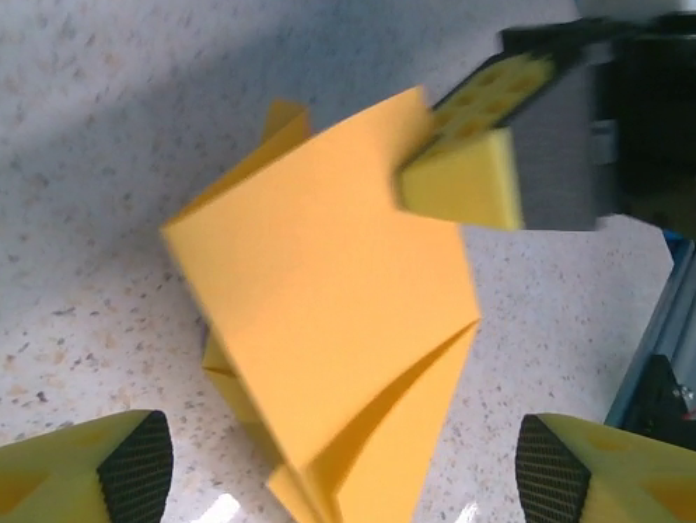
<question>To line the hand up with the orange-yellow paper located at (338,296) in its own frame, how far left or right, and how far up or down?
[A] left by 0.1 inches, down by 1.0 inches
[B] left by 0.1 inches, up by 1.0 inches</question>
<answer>A</answer>
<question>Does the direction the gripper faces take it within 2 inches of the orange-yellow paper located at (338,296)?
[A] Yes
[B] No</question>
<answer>A</answer>
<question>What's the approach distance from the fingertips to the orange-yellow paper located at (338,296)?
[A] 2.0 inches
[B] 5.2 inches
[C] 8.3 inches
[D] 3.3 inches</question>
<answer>D</answer>
